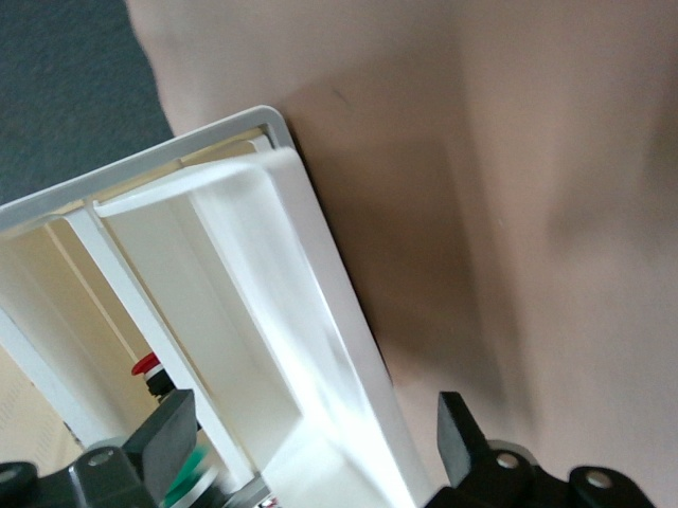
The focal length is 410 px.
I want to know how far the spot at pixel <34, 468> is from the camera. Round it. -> I'd estimate 4 in.
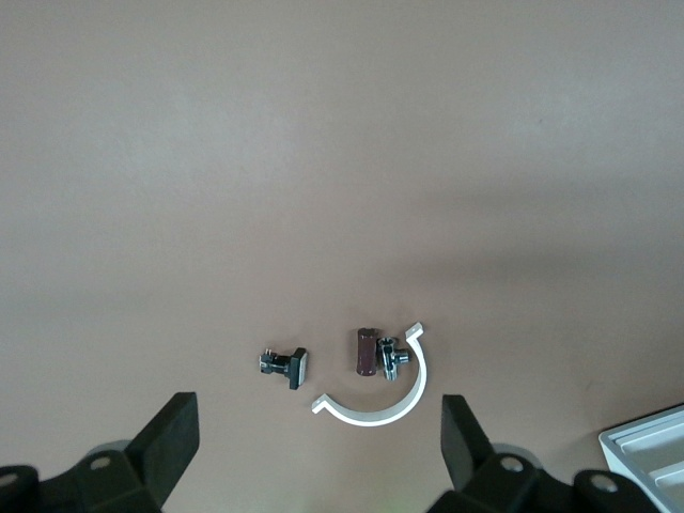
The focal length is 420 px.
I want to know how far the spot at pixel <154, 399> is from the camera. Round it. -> I'd estimate 24 in.
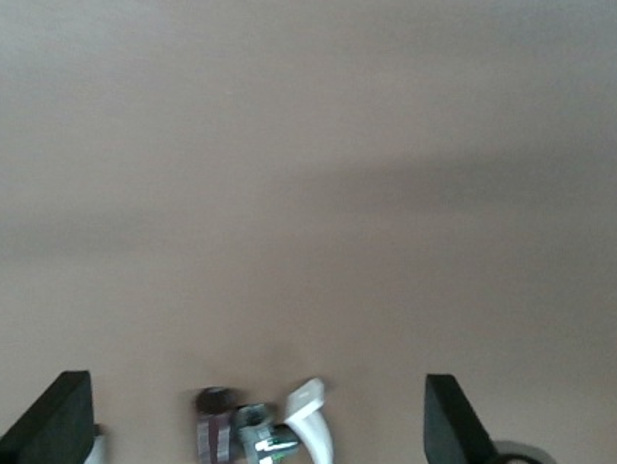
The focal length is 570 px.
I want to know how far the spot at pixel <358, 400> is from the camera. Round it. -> I'd estimate 17 in.
